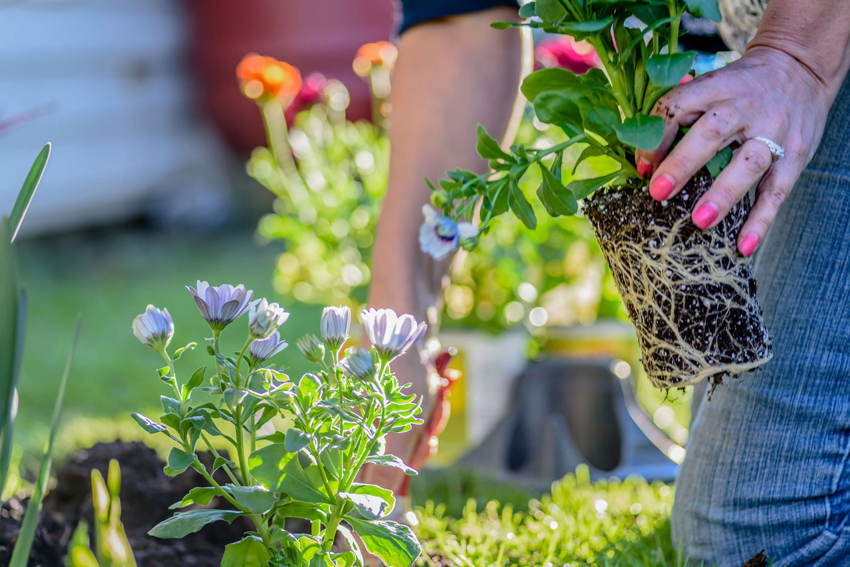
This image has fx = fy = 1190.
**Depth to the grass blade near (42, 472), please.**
61.9 cm

